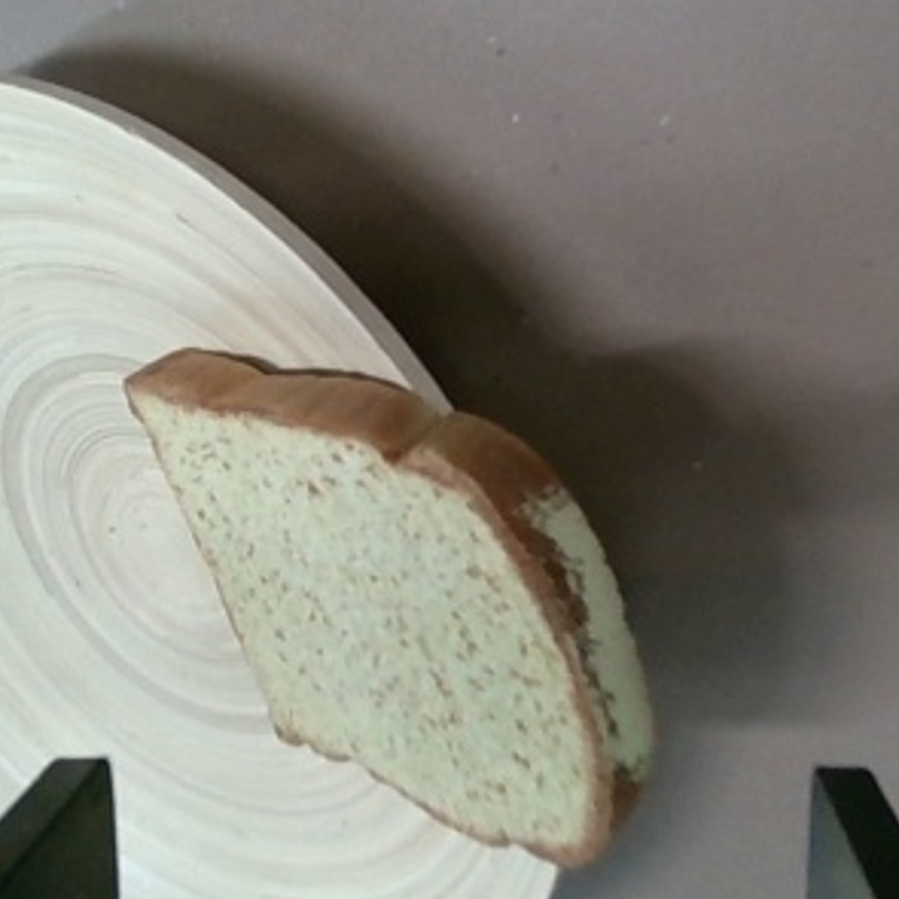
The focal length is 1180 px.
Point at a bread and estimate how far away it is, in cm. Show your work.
Location: (406, 601)
Endpoints: (318, 371), (536, 854)
Span in the image = √((536 - 318)² + (854 - 371)²) = 530 px
Real span ≈ 11.6 cm
Depth = focal length × real span / span in the image = 1180 × 11.6 / 530 = 25.8 cm
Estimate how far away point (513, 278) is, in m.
0.274
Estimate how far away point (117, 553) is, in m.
0.367
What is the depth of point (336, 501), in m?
0.252
